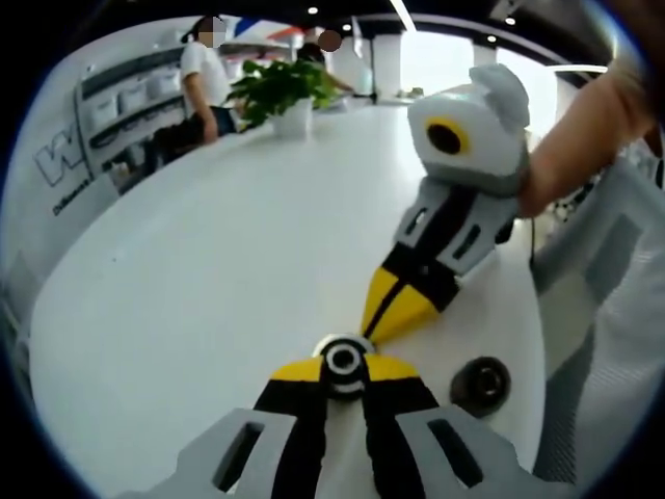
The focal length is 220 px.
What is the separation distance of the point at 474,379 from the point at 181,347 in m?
0.23

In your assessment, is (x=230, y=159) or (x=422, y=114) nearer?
(x=422, y=114)

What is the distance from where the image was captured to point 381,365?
0.09m

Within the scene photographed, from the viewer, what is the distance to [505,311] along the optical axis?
15.0 centimetres

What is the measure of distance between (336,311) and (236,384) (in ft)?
0.32

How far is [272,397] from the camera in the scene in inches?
2.58

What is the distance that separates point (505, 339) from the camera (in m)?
0.13

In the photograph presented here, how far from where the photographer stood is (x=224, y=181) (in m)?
0.41

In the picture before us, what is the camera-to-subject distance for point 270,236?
0.25 meters

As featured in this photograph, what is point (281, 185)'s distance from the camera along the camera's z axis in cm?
35.4

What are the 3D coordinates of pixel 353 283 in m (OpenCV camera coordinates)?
(0.013, 0.024, 0.190)

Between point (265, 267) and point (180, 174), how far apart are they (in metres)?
0.63

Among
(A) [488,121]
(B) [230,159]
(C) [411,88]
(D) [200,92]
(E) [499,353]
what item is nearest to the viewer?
(A) [488,121]

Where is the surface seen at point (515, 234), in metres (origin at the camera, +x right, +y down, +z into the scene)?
(0.236, -0.028, 0.225)

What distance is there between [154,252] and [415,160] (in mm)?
509

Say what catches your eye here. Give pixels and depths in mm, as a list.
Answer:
- potted plant [282, 87]: 506 mm
- wheel [343, 357]: 129 mm

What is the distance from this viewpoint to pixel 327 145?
52.3 cm
